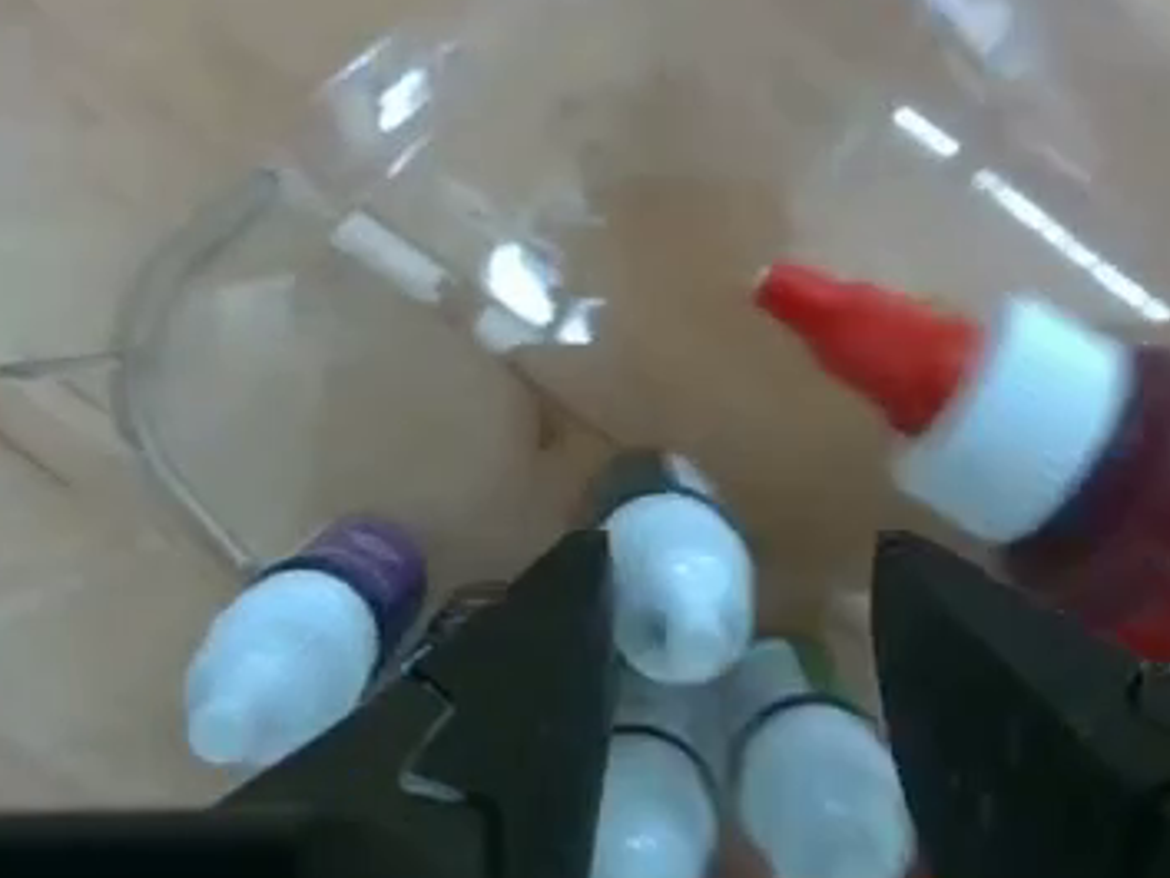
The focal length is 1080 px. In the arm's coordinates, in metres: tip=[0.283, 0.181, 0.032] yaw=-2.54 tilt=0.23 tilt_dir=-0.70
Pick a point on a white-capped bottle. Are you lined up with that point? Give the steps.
White-capped bottle: pixel (684, 564)
Spot straight below the gripper: (763, 554)
Error right in the image ≈ -0.008 m
Error up in the image ≈ 0.001 m
Image right, in the arm's axes = (cos(yaw), sin(yaw)) = (cos(-2.54), sin(-2.54)) = (-0.824, -0.566)
Image up, in the arm's axes = (-sin(yaw), cos(yaw)) = (0.566, -0.824)
Move = error right × image right + error up × image up = -0.008 × (-0.824, -0.566) + 0.001 × (0.566, -0.824) = (0.007, 0.004) m
Target = tip + move = (0.283, 0.181) + (0.007, 0.004) = (0.290, 0.185) m
Length of the move = √(0.007² + 0.004²) = 0.008 m
Lined up (within 0.02 m)? 0.008 < 0.02, so yes
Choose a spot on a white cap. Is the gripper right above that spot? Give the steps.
White cap: pixel (992, 465)
Spot straight below the gripper: (763, 554)
Error right in the image ≈ 0.025 m
Error up in the image ≈ 0.010 m
Image right, in the arm's axes = (cos(yaw), sin(yaw)) = (cos(-2.54), sin(-2.54)) = (-0.824, -0.566)
Image up, in the arm's axes = (-sin(yaw), cos(yaw)) = (0.566, -0.824)
Move = error right × image right + error up × image up = 0.025 × (-0.824, -0.566) + 0.010 × (0.566, -0.824) = (-0.015, -0.022) m
Target = tip + move = (0.283, 0.181) + (-0.015, -0.022) = (0.268, 0.159) m
Length of the move = √((-0.015)² + (-0.022)²) = 0.027 m
Lined up (within 0.02 m)? 0.027 ≥ 0.02, so no
